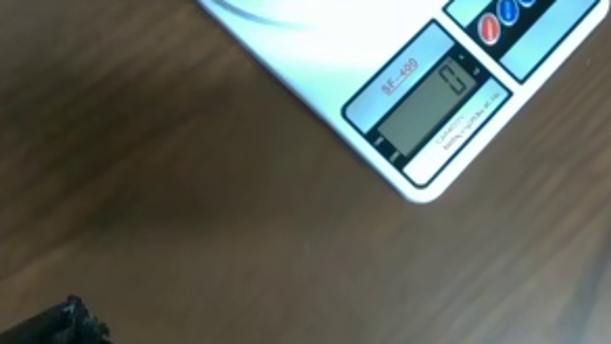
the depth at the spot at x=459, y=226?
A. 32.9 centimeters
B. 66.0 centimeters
A. 32.9 centimeters
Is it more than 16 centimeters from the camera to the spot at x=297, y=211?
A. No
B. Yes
B. Yes
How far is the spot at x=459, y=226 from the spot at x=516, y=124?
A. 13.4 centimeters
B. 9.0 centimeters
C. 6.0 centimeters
C. 6.0 centimeters
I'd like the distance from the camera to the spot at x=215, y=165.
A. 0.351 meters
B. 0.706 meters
A. 0.351 meters
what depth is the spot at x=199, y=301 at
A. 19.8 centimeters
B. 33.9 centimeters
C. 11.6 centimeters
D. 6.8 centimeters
B. 33.9 centimeters
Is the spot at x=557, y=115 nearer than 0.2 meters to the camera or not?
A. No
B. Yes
A. No
